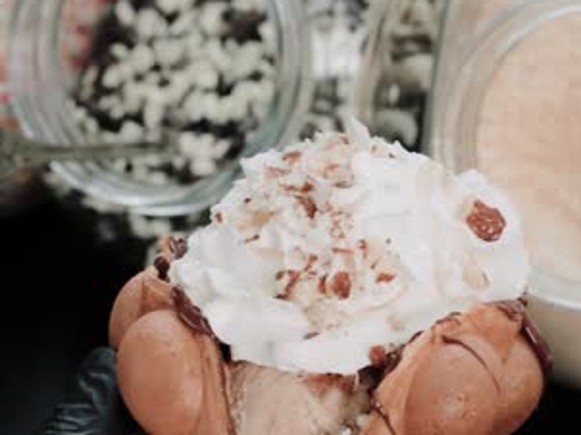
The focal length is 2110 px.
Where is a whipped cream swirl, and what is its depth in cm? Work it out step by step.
Pixel: (349, 251)
Opposite edges: (176, 281), (518, 224)
Apparent size = √((518 - 176)² + (281 - 224)²) = 347 px
True size ≈ 9.2 cm
Depth = focal length · true size / apparent size = 2110 · 9.2 / 347 = 55.9 cm
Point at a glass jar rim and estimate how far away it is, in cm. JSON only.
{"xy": [558, 8], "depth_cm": 66.8}
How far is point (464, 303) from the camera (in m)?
0.562
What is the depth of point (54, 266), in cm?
73.5
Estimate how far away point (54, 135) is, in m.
0.734
